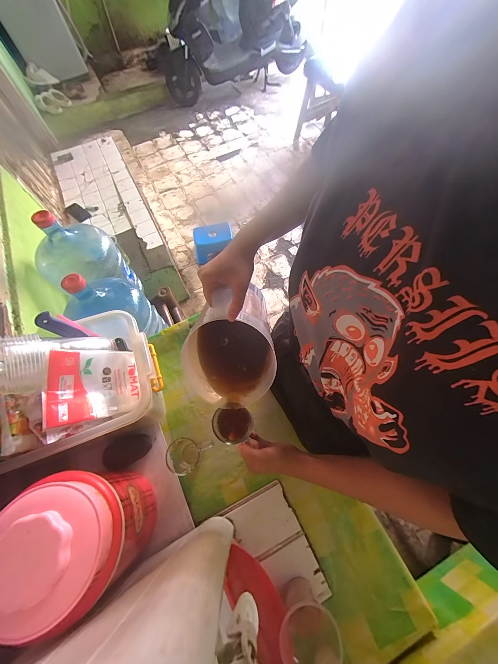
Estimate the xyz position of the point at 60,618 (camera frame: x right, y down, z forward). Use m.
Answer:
(-0.222, 0.336, 0.289)

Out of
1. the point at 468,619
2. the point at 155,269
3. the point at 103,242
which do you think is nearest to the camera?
the point at 468,619

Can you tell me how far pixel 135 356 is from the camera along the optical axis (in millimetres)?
527

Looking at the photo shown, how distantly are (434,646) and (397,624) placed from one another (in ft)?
0.209

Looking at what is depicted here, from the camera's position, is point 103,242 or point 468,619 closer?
point 468,619

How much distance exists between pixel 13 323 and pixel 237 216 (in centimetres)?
154.4

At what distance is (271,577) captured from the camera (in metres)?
0.477

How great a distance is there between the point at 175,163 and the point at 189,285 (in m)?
1.320

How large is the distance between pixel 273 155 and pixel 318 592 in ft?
8.459

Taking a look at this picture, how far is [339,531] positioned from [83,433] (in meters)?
0.535

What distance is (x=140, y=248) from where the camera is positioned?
129.2cm

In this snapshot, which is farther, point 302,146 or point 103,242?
point 302,146

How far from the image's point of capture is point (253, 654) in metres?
0.271

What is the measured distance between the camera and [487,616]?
44.2cm

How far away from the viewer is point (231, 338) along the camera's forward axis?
0.478 meters

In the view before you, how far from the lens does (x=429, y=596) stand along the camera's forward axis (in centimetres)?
52.7

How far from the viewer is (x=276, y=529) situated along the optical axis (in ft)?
1.677

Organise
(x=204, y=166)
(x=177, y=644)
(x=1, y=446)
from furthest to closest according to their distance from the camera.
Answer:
(x=204, y=166), (x=1, y=446), (x=177, y=644)

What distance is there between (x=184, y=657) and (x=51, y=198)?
194.1 cm

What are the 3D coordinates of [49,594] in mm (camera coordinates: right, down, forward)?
(-235, 310, 290)

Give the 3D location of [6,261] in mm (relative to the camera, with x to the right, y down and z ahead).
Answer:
(-813, -235, 822)

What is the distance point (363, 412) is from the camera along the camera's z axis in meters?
0.222

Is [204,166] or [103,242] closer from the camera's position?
[103,242]
